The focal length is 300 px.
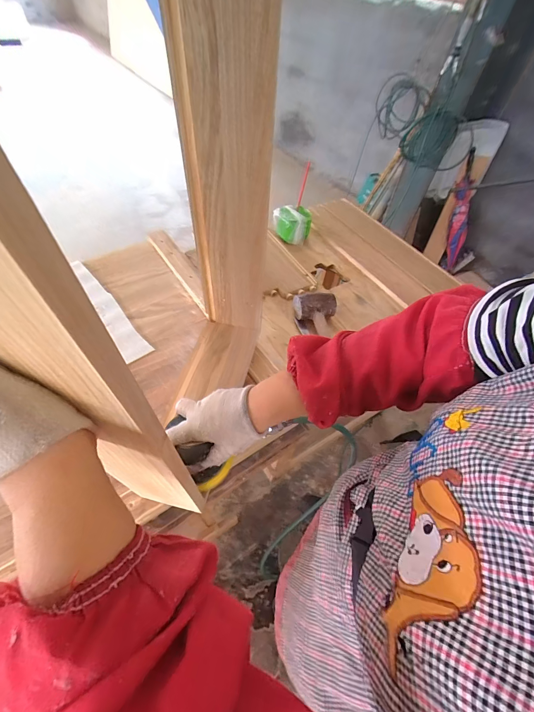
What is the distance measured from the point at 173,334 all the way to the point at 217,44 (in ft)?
1.582

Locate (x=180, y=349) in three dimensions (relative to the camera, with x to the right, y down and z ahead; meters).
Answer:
(-0.185, -0.014, 0.653)

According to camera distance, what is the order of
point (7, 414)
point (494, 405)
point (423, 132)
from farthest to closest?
point (423, 132)
point (494, 405)
point (7, 414)

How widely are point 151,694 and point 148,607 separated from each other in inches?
1.13

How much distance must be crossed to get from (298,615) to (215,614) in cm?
41.9

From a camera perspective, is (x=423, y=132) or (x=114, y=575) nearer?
(x=114, y=575)

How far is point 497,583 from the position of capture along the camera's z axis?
16.2 cm

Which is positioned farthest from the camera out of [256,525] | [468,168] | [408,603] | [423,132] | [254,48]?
[468,168]

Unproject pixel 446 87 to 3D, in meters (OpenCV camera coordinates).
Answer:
(0.877, -1.311, 1.491)

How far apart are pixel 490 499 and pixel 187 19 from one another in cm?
47.7

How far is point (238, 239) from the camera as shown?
0.486 m

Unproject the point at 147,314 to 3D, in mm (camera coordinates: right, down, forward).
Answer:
(-280, -98, 713)

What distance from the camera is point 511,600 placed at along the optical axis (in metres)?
0.154

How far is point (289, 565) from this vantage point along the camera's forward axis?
66.4 centimetres

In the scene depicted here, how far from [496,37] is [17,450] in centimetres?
212.2

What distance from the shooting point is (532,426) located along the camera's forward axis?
19.6 centimetres

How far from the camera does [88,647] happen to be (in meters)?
0.125

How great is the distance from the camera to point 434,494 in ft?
0.722

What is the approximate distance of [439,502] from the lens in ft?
0.700

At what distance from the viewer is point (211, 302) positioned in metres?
0.623

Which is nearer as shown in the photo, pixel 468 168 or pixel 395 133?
pixel 468 168

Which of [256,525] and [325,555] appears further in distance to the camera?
[256,525]

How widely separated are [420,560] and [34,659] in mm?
212
